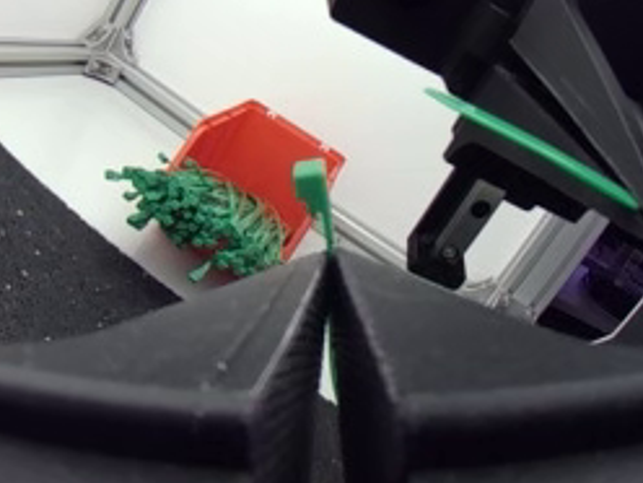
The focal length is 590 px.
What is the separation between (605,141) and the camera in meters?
0.107

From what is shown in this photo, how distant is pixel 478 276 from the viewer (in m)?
0.839

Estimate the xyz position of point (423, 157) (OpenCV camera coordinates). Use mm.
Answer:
(144, -116, 811)

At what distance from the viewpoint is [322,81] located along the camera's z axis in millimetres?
812

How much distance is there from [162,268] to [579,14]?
1.508 feet

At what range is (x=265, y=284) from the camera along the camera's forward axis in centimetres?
8.8

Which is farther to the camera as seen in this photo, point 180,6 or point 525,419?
point 180,6

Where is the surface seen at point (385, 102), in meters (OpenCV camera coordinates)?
(0.089, -0.192, 0.801)

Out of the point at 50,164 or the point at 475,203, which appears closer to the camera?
the point at 475,203

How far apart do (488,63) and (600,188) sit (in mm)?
77

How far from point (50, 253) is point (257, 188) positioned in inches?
12.57

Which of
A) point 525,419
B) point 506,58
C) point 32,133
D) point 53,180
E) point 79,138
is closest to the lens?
point 525,419

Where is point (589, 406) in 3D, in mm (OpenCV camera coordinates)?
(20, 13, 40)

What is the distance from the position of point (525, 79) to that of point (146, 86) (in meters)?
0.786

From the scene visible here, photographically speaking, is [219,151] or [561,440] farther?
[219,151]

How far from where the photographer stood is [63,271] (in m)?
0.433

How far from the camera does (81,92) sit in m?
0.760

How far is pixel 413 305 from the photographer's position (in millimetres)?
75

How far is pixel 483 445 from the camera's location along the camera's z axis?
41 millimetres

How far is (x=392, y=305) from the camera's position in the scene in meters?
0.077

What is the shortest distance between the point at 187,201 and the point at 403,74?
439mm

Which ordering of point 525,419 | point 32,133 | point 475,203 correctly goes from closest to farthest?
point 525,419 → point 475,203 → point 32,133

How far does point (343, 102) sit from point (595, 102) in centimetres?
72.2
